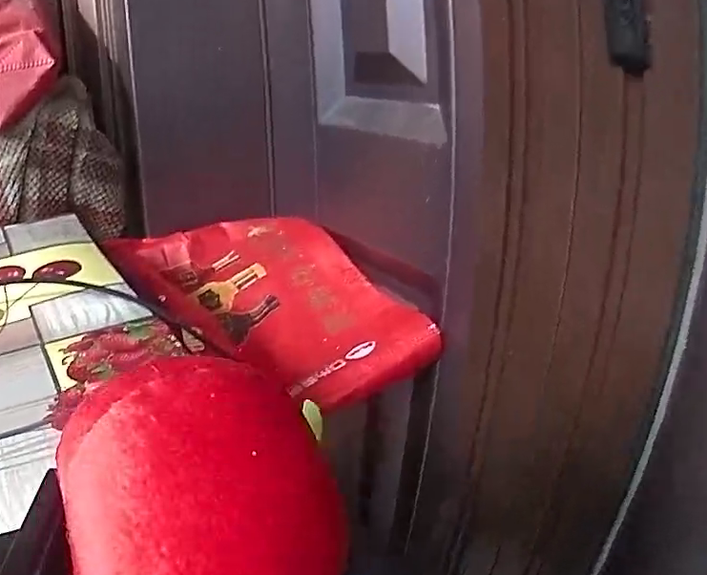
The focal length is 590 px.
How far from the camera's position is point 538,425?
0.931 ft

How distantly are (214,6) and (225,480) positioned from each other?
2.287 feet

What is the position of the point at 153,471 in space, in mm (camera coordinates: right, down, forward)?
(-28, 26, 77)

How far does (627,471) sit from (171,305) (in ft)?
1.516

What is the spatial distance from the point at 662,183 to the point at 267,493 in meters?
0.197

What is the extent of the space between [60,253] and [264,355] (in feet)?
0.686

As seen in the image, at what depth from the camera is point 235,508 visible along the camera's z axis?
0.251 feet

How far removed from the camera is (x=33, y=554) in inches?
2.82

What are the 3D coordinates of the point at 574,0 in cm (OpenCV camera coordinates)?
(9.9, -11.7, 21.4)

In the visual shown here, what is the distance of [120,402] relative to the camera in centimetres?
8.6

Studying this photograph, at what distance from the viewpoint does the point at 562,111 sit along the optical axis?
237 millimetres

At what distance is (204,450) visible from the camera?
3.15 inches

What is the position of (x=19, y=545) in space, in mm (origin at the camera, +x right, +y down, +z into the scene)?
(-49, 40, 73)

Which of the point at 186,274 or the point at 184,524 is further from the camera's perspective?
the point at 186,274

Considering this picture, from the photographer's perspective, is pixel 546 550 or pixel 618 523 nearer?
pixel 618 523

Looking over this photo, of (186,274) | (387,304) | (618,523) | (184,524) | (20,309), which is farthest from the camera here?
(186,274)

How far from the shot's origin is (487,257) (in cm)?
29.4

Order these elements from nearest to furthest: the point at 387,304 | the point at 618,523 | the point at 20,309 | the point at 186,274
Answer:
the point at 618,523
the point at 20,309
the point at 387,304
the point at 186,274

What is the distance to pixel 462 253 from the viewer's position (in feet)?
1.631

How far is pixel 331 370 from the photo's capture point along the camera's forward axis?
51.4cm

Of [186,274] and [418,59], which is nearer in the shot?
[418,59]

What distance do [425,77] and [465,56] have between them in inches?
2.50

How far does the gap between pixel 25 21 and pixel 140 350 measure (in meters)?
0.463
